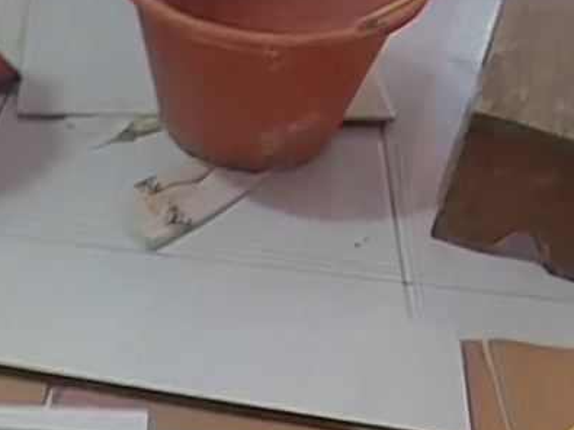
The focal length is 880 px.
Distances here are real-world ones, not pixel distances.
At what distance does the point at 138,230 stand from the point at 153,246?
0.020 meters

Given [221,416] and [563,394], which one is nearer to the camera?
[221,416]

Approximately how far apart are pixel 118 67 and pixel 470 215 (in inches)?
25.11

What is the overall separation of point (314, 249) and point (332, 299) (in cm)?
5.1

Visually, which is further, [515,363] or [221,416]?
[515,363]

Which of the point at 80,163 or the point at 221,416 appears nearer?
the point at 221,416

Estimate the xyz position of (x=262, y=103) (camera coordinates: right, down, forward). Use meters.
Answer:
(-0.022, -0.099, 0.783)

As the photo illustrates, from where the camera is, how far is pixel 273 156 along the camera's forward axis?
860 millimetres

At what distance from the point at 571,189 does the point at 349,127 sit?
0.864ft

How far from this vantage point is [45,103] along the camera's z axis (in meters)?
0.904

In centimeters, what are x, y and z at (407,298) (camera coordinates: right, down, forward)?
(10.5, 7.3, 79.0)

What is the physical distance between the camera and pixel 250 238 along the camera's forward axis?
797mm

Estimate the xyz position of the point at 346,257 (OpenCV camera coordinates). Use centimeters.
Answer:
(5.3, 3.8, 80.3)

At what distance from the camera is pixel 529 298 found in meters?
0.814

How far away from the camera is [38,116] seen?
0.890m

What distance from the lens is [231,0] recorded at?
3.096 feet

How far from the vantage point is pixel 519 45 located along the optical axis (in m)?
0.838

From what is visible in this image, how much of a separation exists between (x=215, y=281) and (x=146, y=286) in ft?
0.199

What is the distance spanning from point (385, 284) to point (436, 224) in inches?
3.28

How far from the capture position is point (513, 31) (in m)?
0.862

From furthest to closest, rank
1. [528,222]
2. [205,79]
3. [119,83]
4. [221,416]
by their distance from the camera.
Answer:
1. [119,83]
2. [528,222]
3. [205,79]
4. [221,416]

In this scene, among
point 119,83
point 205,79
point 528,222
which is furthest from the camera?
point 119,83

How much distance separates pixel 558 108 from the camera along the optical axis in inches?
30.60
